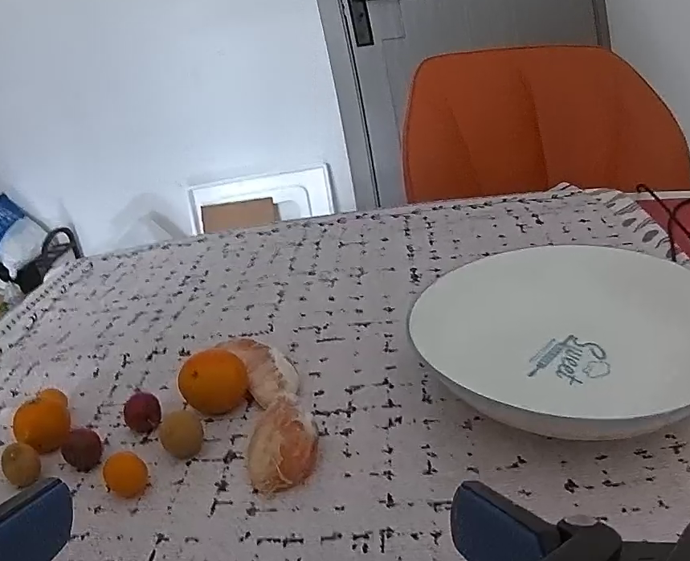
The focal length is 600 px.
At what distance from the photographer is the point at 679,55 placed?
1.240m

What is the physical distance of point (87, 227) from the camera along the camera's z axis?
1998mm

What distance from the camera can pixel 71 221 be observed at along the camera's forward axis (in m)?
1.990

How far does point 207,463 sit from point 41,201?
197.5cm

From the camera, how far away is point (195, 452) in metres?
0.320

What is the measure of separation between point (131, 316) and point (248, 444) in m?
0.249

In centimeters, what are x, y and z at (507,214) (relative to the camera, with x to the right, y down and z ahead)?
(17.0, -7.0, 61.0)

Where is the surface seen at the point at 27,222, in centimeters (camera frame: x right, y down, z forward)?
(-110.6, -22.8, 190.5)

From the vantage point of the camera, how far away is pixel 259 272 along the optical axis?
0.558m

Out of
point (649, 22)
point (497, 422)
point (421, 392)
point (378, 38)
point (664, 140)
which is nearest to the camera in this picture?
point (497, 422)

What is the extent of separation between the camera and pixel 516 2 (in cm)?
164.3

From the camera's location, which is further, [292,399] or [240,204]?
[240,204]

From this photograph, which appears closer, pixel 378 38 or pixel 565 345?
pixel 565 345

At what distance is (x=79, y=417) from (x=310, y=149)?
1572 mm

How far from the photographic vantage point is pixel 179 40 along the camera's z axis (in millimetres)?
1741

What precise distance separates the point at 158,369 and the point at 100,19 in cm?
171.1

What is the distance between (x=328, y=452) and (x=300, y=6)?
1661 millimetres

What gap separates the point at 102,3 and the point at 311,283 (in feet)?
5.449

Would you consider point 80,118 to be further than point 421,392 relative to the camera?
Yes

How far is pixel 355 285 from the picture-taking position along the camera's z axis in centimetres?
49.3

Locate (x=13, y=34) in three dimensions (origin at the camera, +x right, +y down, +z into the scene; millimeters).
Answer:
(-1100, -888, 1722)

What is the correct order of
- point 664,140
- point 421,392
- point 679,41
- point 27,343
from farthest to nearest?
1. point 679,41
2. point 664,140
3. point 27,343
4. point 421,392

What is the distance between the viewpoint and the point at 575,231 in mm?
541
